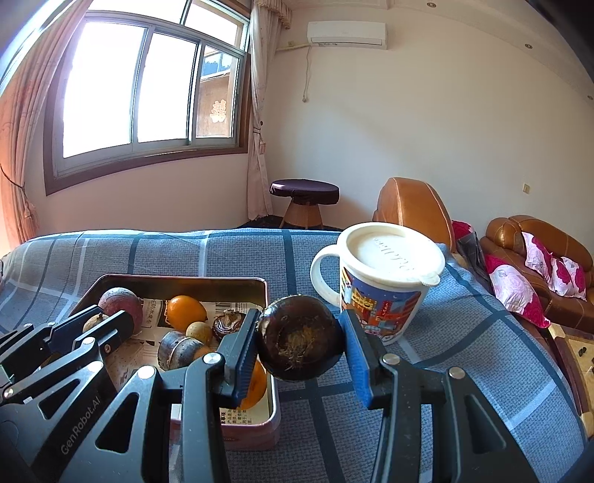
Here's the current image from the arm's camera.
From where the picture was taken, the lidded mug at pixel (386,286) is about 15.9 cm away.
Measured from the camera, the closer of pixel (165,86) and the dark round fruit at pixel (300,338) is the dark round fruit at pixel (300,338).
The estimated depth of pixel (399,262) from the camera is 18.2 cm.
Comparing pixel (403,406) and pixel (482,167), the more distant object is pixel (482,167).
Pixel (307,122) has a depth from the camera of 205.9 cm.
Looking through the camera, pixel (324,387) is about 16.6 cm away.
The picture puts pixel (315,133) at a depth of 208.9 cm.
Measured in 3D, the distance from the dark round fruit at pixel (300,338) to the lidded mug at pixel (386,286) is 9.1 cm.
